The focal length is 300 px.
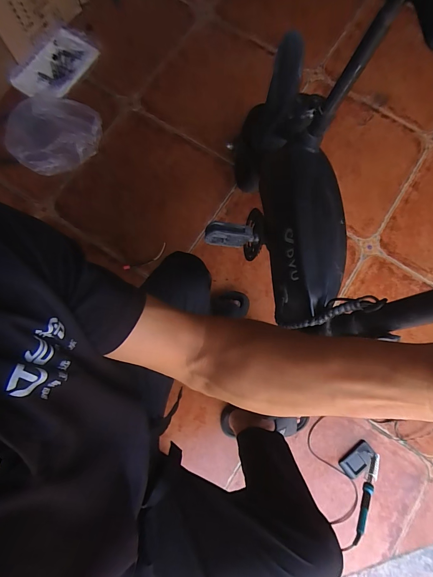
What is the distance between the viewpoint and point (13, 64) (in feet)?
3.367

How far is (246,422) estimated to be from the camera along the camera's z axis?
82.2 cm

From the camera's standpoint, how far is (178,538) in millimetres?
444

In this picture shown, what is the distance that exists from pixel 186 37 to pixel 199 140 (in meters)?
0.431

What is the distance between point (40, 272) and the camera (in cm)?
23.5

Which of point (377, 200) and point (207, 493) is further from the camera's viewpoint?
point (377, 200)

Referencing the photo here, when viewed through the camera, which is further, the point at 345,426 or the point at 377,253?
the point at 377,253

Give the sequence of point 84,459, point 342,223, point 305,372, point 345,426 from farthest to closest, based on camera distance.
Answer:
point 345,426, point 342,223, point 84,459, point 305,372

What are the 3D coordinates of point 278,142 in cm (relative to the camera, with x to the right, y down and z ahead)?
(14.7, -35.1, 72.9)

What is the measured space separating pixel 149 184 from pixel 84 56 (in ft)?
1.671

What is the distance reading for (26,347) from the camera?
8.63 inches

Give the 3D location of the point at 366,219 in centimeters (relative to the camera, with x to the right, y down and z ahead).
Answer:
(50.9, -23.4, 103.4)

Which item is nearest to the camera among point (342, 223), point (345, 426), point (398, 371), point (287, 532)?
point (398, 371)

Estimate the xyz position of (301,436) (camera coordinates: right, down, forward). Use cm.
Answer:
(25.5, 44.5, 90.4)

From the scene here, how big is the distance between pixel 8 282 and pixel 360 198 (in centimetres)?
109.4

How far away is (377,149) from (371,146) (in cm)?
2.4

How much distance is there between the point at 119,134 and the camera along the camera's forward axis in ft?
3.404

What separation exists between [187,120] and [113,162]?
0.323m

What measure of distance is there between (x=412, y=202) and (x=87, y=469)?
1222mm

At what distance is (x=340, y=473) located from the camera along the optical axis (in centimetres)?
87.8

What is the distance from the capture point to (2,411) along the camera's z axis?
200mm

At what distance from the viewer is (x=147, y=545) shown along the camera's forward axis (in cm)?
43.4

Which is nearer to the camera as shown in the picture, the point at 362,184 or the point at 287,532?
the point at 287,532
